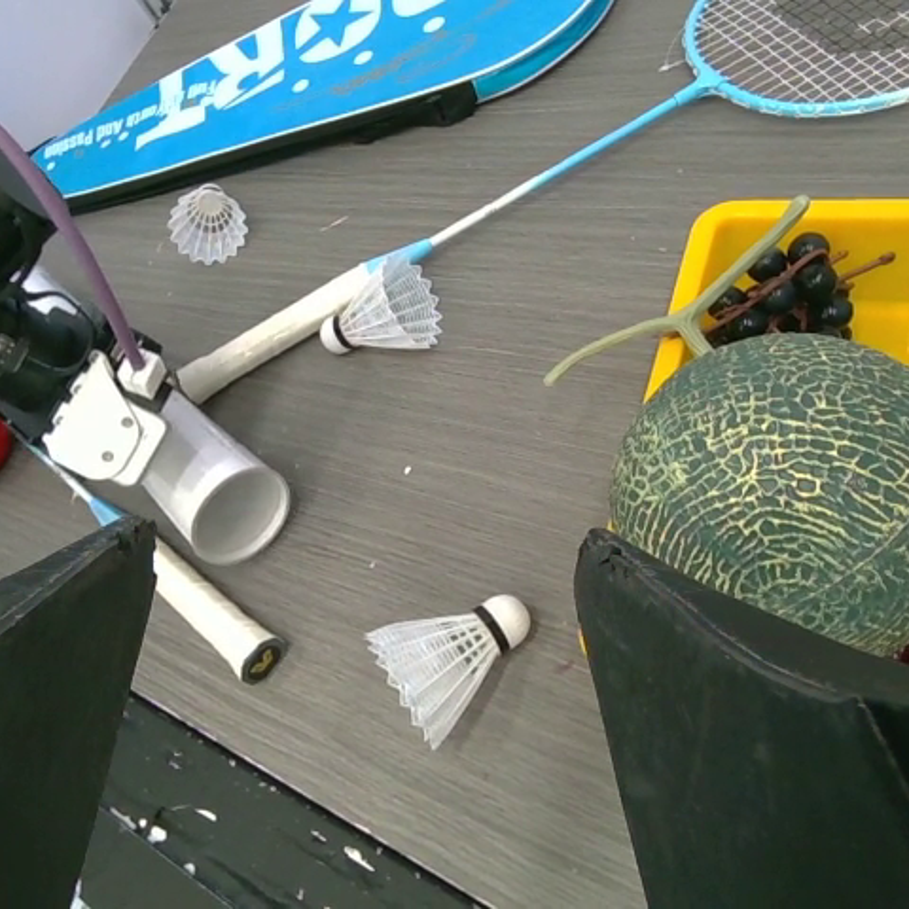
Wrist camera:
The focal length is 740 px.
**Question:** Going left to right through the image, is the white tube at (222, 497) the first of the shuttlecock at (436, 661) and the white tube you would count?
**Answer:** yes

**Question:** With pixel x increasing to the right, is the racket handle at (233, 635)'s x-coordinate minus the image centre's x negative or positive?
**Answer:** negative

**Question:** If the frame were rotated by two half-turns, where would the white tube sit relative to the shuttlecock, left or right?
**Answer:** left

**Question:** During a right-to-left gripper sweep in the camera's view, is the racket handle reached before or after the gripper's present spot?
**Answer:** after

